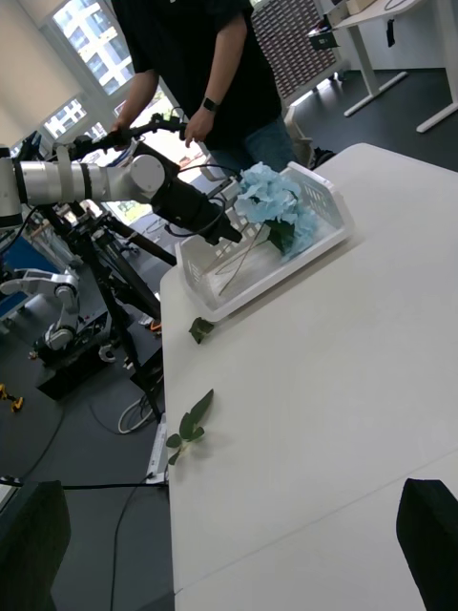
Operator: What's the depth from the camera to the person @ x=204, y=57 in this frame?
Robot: 4.0 feet
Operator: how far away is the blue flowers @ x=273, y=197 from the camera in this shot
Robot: 2.5 feet
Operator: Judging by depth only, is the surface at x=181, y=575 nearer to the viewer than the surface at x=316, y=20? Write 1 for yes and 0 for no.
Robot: 1
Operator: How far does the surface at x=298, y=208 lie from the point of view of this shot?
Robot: 2.6 feet
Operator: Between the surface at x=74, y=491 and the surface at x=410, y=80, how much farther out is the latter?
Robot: 3.2 feet
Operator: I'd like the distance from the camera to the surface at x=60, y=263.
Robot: 13.5 feet
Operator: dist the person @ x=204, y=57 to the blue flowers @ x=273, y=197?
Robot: 2.5 feet
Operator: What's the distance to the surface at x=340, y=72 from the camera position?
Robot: 12.1 feet
